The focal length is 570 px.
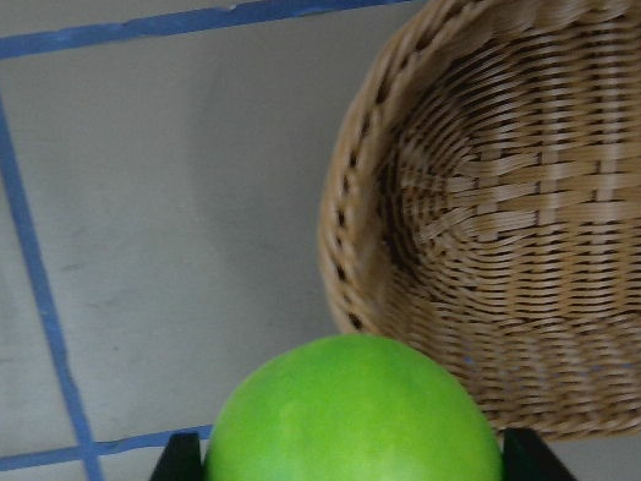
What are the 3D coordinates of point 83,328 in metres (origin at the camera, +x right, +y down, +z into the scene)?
(-0.136, 0.051, 0.324)

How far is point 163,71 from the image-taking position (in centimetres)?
28.9

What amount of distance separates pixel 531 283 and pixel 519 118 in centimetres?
9.7

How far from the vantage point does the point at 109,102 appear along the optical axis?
291 millimetres

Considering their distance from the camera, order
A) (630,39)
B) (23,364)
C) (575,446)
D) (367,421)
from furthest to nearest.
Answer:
(575,446) > (23,364) > (630,39) > (367,421)

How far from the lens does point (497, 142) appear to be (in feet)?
1.023

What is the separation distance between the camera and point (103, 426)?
34.3 cm

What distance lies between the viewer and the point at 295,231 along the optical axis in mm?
319

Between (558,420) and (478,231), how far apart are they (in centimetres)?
10.9

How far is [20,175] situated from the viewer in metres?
0.297

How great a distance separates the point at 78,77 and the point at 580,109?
26.4cm

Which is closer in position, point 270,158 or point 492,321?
point 270,158

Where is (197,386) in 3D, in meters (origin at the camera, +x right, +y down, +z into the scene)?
(-0.074, 0.088, 0.341)

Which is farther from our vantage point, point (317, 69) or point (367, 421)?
point (317, 69)

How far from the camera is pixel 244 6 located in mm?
285

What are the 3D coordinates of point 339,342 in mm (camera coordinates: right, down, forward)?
(5, 26, 148)

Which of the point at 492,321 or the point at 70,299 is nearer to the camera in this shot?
the point at 70,299

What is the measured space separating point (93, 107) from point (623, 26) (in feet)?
0.914

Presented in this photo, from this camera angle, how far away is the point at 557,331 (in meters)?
0.344

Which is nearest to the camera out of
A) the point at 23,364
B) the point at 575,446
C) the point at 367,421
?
the point at 367,421

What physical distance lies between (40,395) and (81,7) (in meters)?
0.220

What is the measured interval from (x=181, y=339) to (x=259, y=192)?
99 mm

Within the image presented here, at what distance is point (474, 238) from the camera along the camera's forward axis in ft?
1.075
